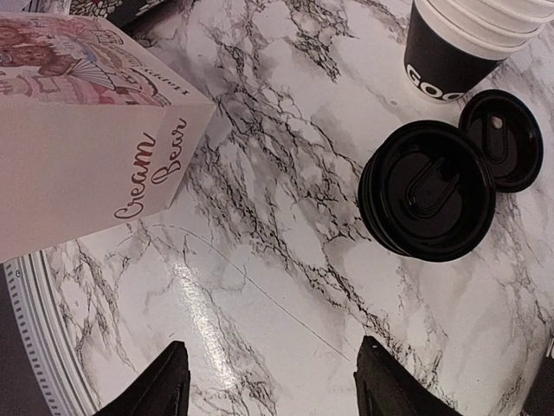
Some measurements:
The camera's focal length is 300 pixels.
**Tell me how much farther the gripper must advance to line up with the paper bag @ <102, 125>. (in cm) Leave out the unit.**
8.2

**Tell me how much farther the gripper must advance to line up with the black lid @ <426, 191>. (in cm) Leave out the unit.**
10.5

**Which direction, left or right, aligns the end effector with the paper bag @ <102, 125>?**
left

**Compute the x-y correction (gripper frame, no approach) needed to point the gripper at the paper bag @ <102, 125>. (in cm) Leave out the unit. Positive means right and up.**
[-9.0, 6.6]

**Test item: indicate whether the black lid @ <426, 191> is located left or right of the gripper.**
right

